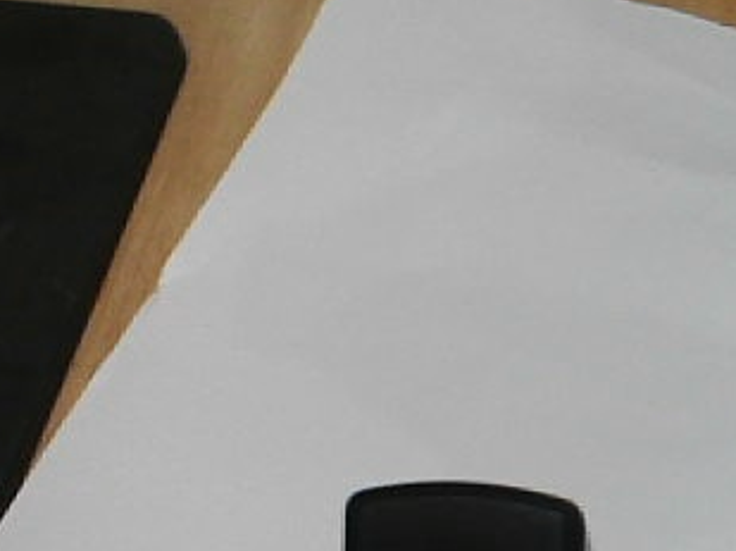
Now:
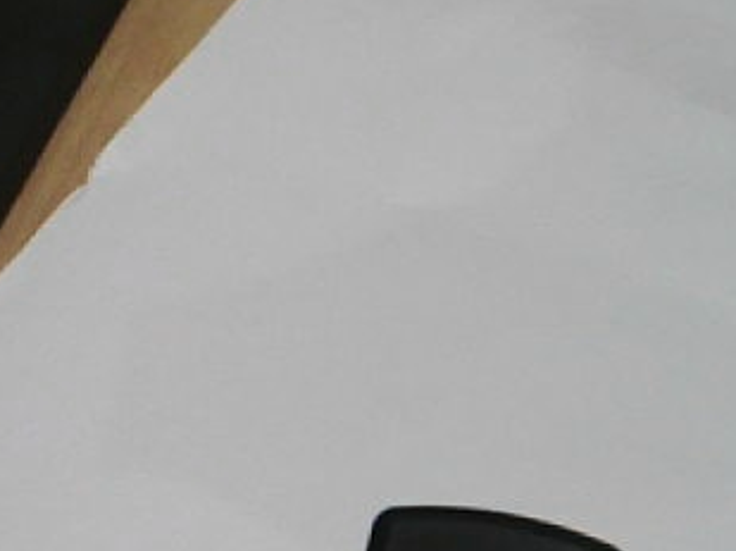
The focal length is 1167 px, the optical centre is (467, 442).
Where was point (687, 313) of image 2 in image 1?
[646, 320]
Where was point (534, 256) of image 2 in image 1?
[518, 291]
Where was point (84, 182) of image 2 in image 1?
[155, 288]
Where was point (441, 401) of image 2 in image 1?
[457, 417]
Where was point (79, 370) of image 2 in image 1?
[165, 431]
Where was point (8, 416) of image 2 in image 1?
[113, 474]
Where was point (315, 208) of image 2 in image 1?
[337, 277]
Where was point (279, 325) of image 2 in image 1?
[320, 374]
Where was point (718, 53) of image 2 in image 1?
[649, 108]
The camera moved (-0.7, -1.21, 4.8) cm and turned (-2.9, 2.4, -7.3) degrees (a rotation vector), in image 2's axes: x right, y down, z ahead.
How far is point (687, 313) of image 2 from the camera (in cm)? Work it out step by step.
Same point in image 1: (646, 320)
Lens distortion: small
Corrected for the turn = (646, 320) rotated by (2.9, -2.4, 7.3) degrees = (615, 282)
Disparity in x = 615 - 687 = -72 px
Pixels from centre = 615 - 467 = 148 px
Depth = (focal length * move right - pixels from centre * move ahead) / disparity = (1167 * (-0.7) - 148 * 4.8) / (-72) = (-816.9 - 710.4) / (-72) = -1527.3 / (-72) = 21.2 cm
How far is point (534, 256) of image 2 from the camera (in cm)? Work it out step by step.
Same point in image 1: (518, 291)
Lens distortion: small
Corrected for the turn = (518, 291) rotated by (2.9, -2.4, 7.3) degrees = (492, 236)
Disparity in x = 492 - 534 = -42 px
Pixels from centre = 492 - 467 = 25 px
Depth = (focal length * move right - pixels from centre * move ahead) / disparity = (1167 * (-0.7) - 25 * 4.8) / (-42) = (-816.9 - 120) / (-42) = -936.9 / (-42) = 22.3 cm
